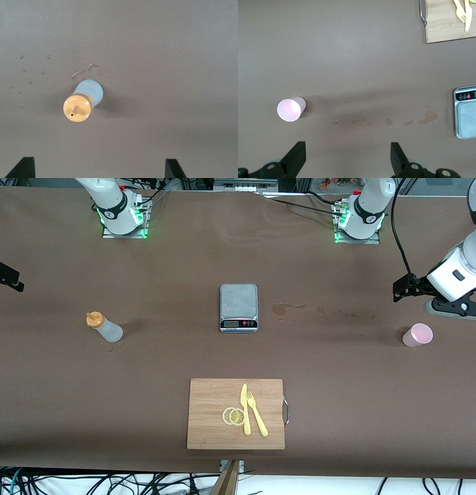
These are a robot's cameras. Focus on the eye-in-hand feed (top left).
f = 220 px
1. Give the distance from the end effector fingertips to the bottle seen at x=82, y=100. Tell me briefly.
My estimate: 26.4 cm.
